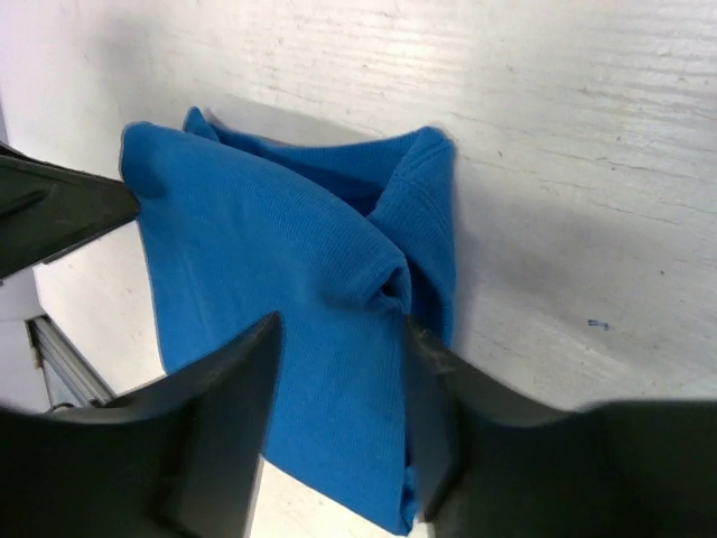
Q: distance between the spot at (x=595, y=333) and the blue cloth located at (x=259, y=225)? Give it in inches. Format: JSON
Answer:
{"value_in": 5.4}
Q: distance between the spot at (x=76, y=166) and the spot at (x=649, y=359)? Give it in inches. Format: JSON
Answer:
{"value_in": 19.5}
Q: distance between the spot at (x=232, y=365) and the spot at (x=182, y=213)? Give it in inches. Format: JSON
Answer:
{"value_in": 5.7}
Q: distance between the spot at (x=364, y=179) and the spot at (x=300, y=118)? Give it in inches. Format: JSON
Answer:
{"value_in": 2.2}
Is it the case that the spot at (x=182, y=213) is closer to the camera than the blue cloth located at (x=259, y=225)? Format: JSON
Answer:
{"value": false}
